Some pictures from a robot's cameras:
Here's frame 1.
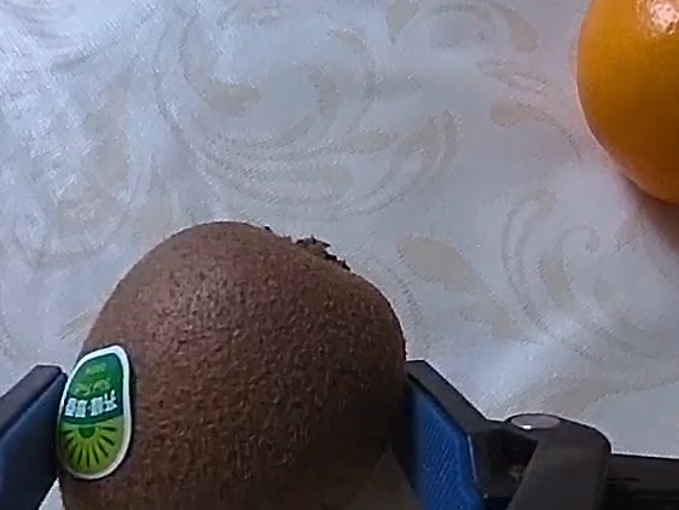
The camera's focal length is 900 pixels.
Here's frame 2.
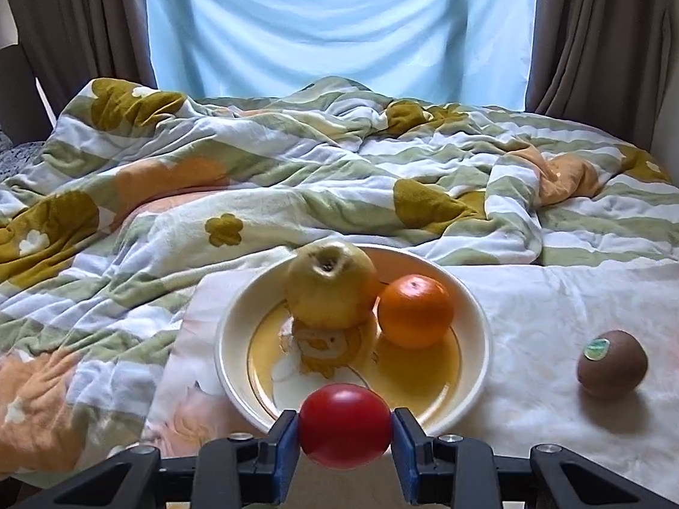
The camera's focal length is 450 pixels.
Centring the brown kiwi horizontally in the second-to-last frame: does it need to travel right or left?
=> Right.
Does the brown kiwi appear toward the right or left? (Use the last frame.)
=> Right.
